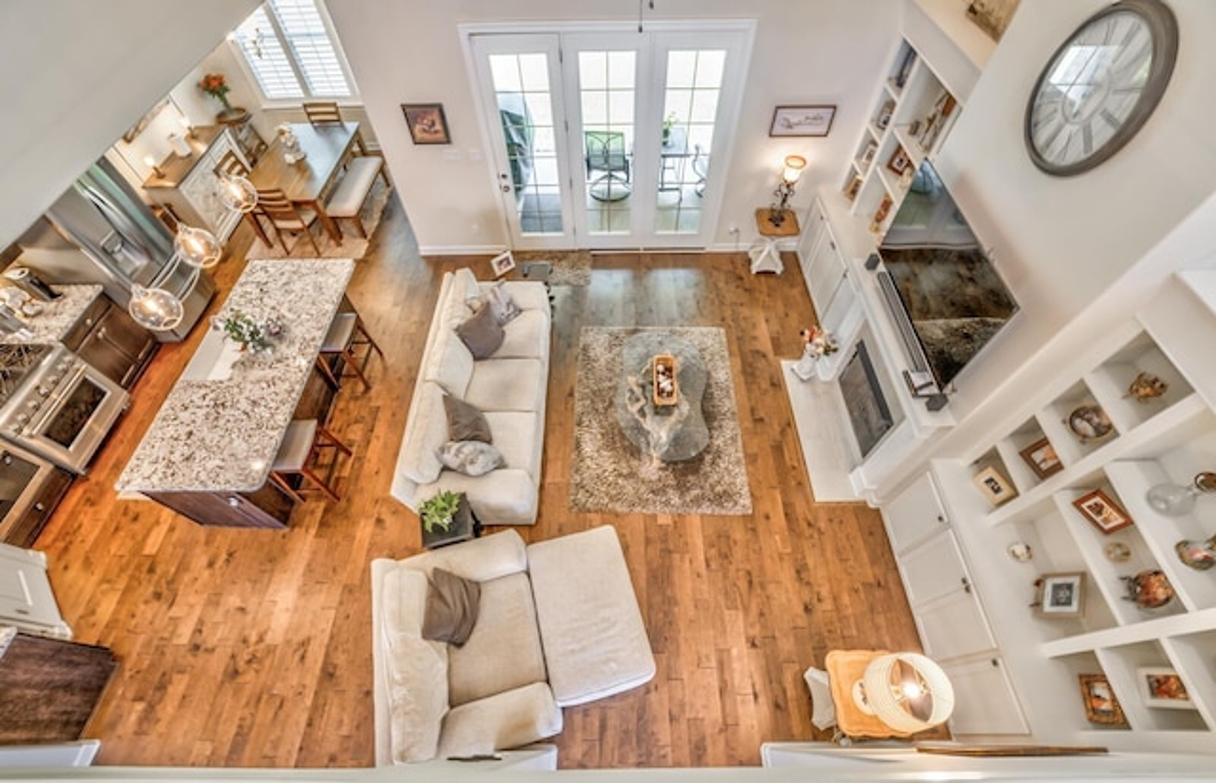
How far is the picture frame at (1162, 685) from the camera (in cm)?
202.0
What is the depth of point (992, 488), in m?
2.851
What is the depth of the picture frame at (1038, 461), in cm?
260.0
